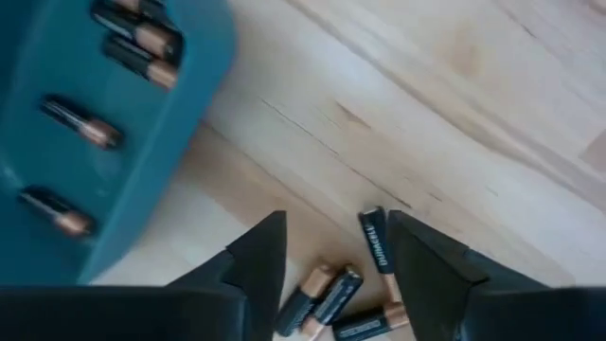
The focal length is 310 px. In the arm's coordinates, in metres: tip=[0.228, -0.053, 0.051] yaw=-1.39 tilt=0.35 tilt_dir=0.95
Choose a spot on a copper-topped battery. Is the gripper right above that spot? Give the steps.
Copper-topped battery: pixel (74, 223)
Going straight down, the gripper lands at: (352, 198)
Error right in the image ≈ -0.168 m
Error up in the image ≈ -0.020 m
Image right, in the arm's axes = (cos(yaw), sin(yaw)) = (cos(-1.39), sin(-1.39)) = (0.180, -0.984)
Image up, in the arm's axes = (-sin(yaw), cos(yaw)) = (0.984, 0.180)
Move = error right · image right + error up · image up = -0.168 · (0.180, -0.984) + (-0.020) · (0.984, 0.180) = (-0.050, 0.162) m
Goal = tip + move = (0.228, -0.053) + (-0.050, 0.162) = (0.178, 0.109) m
Length of the move = √((-0.050)² + 0.162²) = 0.170 m
Lined up (within 0.02 m)? 0.170 ≥ 0.02, so no
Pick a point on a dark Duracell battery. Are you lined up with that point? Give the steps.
Dark Duracell battery: pixel (304, 299)
Going straight down, the gripper lands at: (352, 198)
Error right in the image ≈ -0.023 m
Error up in the image ≈ -0.055 m
Image right, in the arm's axes = (cos(yaw), sin(yaw)) = (cos(-1.39), sin(-1.39)) = (0.180, -0.984)
Image up, in the arm's axes = (-sin(yaw), cos(yaw)) = (0.984, 0.180)
Move = error right · image right + error up · image up = -0.023 · (0.180, -0.984) + (-0.055) · (0.984, 0.180) = (-0.058, 0.013) m
Goal = tip + move = (0.228, -0.053) + (-0.058, 0.013) = (0.170, -0.040) m
Length of the move = √((-0.058)² + 0.013²) = 0.059 m
Lined up (within 0.02 m)? 0.059 ≥ 0.02, so no
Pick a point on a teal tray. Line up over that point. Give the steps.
Teal tray: pixel (53, 62)
Going straight down, the gripper lands at: (352, 198)
Error right in the image ≈ -0.177 m
Error up in the image ≈ 0.077 m
Image right, in the arm's axes = (cos(yaw), sin(yaw)) = (cos(-1.39), sin(-1.39)) = (0.180, -0.984)
Image up, in the arm's axes = (-sin(yaw), cos(yaw)) = (0.984, 0.180)
Move = error right · image right + error up · image up = -0.177 · (0.180, -0.984) + 0.077 · (0.984, 0.180) = (0.044, 0.188) m
Goal = tip + move = (0.228, -0.053) + (0.044, 0.188) = (0.272, 0.135) m
Length of the move = √(0.044² + 0.188²) = 0.193 m
Lined up before the move (within 0.02 m)? 0.193 ≥ 0.02, so no
